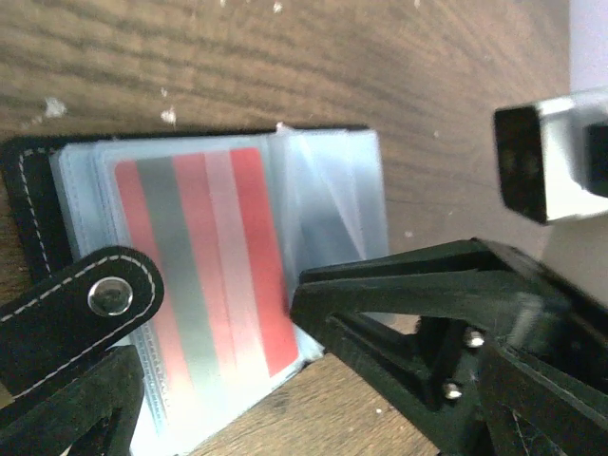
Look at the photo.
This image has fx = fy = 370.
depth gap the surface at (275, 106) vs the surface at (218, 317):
0.033 m
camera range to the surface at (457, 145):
0.283 m
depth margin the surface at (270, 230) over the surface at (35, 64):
0.042 m
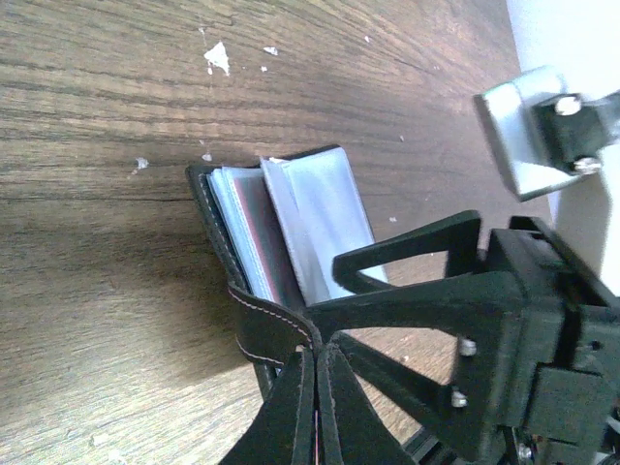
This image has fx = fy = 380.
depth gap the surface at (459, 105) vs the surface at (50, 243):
0.290 m
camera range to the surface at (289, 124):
0.233 m
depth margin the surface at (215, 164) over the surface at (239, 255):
0.048 m
